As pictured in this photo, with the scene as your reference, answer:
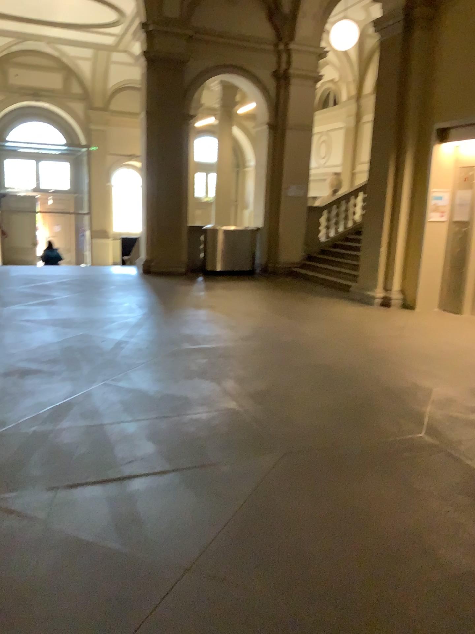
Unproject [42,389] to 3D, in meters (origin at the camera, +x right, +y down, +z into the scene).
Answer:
(-1.50, 0.56, 4.05)

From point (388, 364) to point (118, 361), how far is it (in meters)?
2.50

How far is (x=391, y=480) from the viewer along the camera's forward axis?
288cm

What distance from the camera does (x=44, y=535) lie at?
2.29 metres

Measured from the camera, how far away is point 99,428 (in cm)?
338

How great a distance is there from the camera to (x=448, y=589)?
6.75 feet

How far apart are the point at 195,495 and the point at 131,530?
1.31ft

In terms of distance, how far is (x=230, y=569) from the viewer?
6.93 ft

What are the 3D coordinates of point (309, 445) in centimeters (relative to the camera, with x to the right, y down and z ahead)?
(44, 80, 326)

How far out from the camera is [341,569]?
7.04ft

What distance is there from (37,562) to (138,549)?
15.7 inches

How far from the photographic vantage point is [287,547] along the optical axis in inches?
89.4

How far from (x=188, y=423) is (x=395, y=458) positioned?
1.33m

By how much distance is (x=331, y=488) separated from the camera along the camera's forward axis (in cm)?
277

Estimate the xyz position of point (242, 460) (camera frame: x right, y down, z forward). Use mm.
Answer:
(22, 832, 3029)

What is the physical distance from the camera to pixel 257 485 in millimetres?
2764
